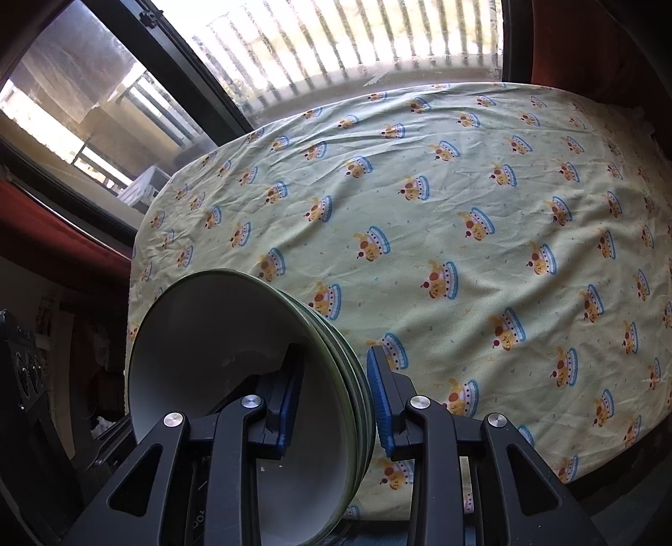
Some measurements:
If I'm looking through this camera, how far away is pixel (126, 376)?
a) 33 centimeters
b) 18 centimeters
a

Is pixel (127, 328) nearer to the point the photo was taken from than pixel (531, 146)?
a) No
b) Yes
a

Could you estimate how far pixel (395, 334) is from the camera?
a) 23 centimeters
b) 48 centimeters
c) 211 centimeters
d) 100 centimeters
a

If I'm looking through this camera, how far away is pixel (354, 111)?
a) 35 centimeters
b) 16 centimeters
c) 8 centimeters
d) 75 centimeters
a

Judge whether pixel (225, 264) lies more than 14 centimeters away from the camera.
a) Yes
b) No
a

What's the depth of pixel (326, 234) in this frame?
a) 29 centimeters
b) 14 centimeters
c) 7 centimeters
a

Can you estimate how far pixel (225, 264) is from pixel (531, 146)?
a) 45 centimeters
b) 21 centimeters
a

What's the 3D distance pixel (127, 328) to pixel (395, 334)?
a) 45 centimeters
b) 354 centimeters
c) 178 centimeters
d) 89 centimeters
a

